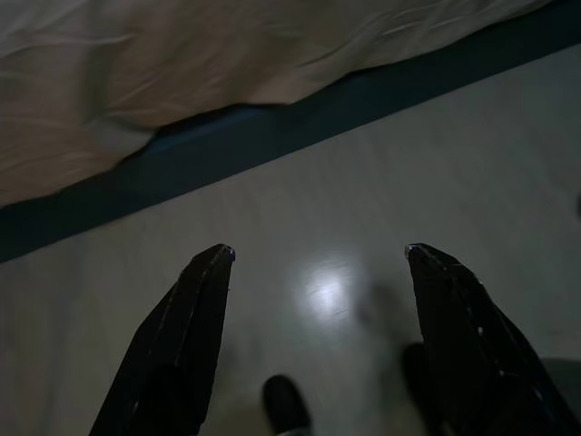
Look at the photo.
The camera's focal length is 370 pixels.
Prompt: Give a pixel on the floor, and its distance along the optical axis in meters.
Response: (363, 191), 0.777 metres

